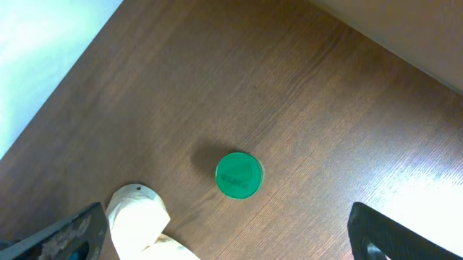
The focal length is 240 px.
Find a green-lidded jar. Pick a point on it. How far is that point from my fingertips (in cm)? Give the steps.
Where the fingertips would meet: pixel (228, 215), depth ≈ 9.5 cm
Green-lidded jar: pixel (240, 173), depth ≈ 33.1 cm
Ahead = object depth - fingertip depth = 33.1 - 9.5 = 23.6 cm
Right of the fingertips ≈ 1.6 cm
Down from the fingertips ≈ 2.8 cm
Straight-line distance = √(ahead² + right² + down²) = √(23.6² + 1.6² + 2.8²) = 23.8 cm
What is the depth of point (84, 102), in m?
0.501
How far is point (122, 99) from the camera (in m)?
0.483
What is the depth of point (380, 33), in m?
0.378
